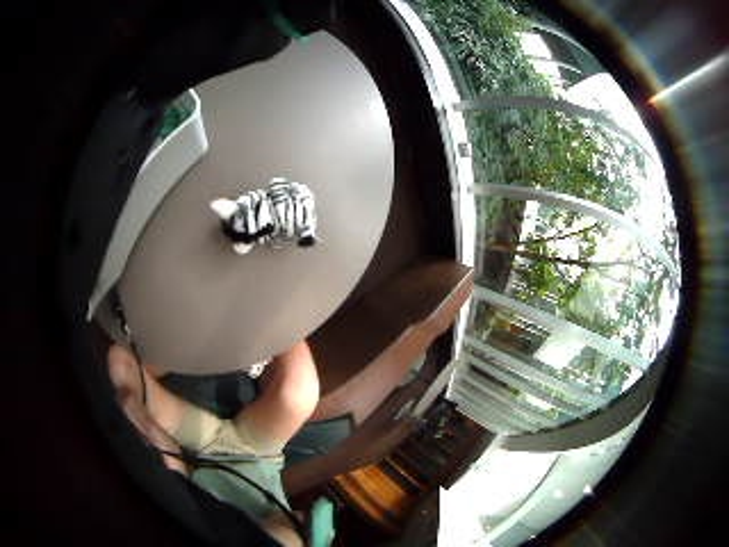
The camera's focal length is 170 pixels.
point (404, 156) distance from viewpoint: 104.2 centimetres
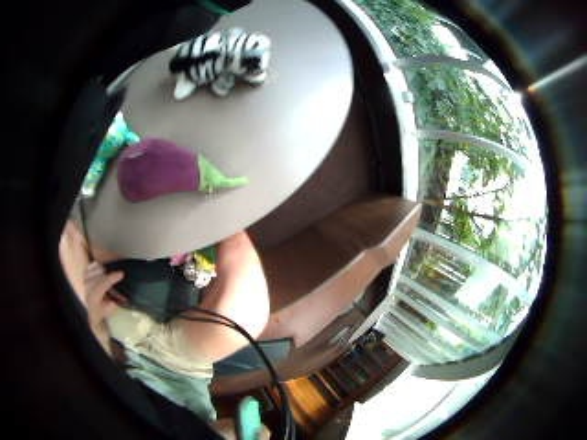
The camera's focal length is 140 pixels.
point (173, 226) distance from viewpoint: 19.4 centimetres
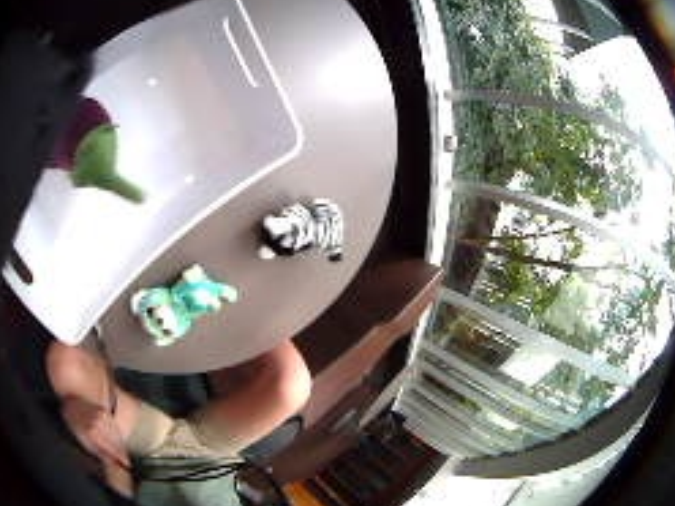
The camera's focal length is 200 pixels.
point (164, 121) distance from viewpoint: 18.0 centimetres
